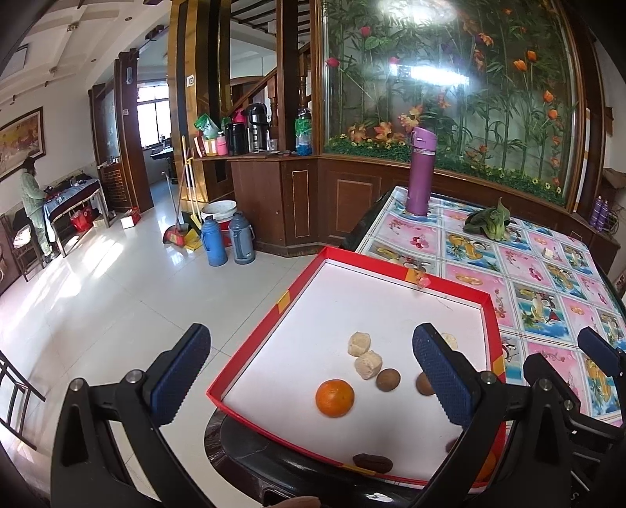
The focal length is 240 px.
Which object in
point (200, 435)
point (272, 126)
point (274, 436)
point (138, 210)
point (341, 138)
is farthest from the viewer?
point (138, 210)

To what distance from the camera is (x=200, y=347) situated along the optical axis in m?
0.09

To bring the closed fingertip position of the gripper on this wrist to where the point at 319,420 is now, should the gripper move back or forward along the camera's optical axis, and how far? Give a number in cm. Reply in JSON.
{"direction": "forward", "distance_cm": 4.1}

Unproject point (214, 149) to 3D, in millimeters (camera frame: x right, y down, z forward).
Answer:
(-720, -810, 1577)

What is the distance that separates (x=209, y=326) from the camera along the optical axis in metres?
1.20

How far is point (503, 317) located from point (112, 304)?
199.3cm

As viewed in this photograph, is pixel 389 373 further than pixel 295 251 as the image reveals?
No

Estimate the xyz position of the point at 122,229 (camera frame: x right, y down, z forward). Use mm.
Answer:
(-2394, -363, 2368)

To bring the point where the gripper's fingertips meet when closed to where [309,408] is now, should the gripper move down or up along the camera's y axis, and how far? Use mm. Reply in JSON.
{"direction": "down", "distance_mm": 97}

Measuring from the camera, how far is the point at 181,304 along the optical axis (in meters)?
1.33

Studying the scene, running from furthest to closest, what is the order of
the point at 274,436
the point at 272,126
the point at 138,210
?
the point at 138,210, the point at 272,126, the point at 274,436

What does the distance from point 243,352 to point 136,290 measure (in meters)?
1.71

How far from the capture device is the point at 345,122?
134.1 centimetres

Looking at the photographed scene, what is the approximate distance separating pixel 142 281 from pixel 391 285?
182.4 cm

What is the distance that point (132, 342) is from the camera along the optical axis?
3.375 feet

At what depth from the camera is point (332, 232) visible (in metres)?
1.68

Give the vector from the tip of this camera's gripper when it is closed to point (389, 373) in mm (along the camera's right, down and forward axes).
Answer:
(71, 69, 59)

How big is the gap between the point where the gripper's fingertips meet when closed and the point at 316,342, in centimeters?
12.6

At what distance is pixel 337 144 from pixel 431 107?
64.9 centimetres

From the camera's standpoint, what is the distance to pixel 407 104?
110.8cm

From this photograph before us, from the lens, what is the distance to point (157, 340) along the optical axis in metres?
1.07

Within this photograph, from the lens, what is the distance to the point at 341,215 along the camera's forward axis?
1575 millimetres

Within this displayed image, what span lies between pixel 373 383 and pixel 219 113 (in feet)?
7.25

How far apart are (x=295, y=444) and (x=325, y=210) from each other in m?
1.54

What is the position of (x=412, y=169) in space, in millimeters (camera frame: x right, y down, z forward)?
(255, -221, 533)

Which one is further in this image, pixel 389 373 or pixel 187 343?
pixel 389 373
